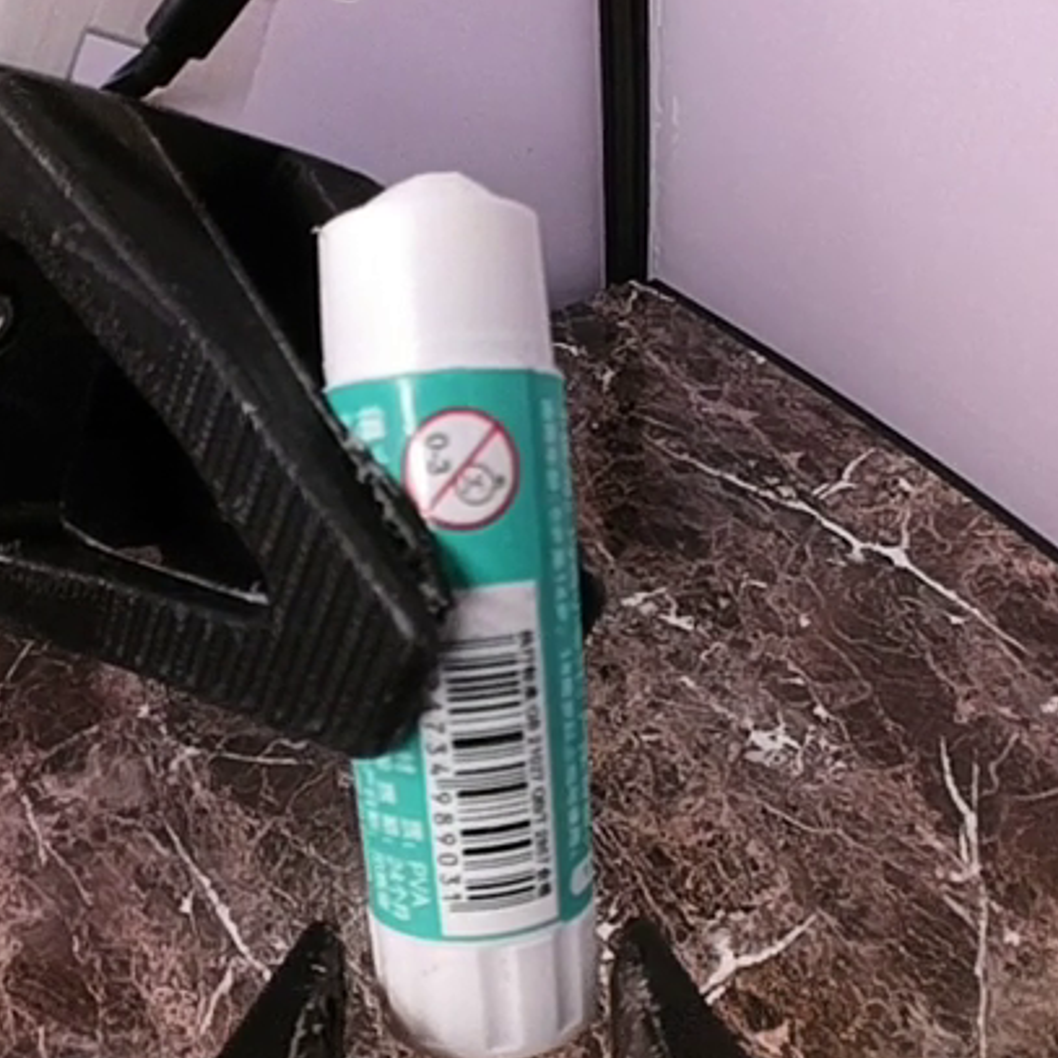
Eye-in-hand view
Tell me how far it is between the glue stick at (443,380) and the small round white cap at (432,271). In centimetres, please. About 1.0 centimetres
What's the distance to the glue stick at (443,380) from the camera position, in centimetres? About 7.4 centimetres
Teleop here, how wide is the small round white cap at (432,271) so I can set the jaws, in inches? About 0.8 inches
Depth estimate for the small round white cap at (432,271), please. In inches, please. About 2.9 inches
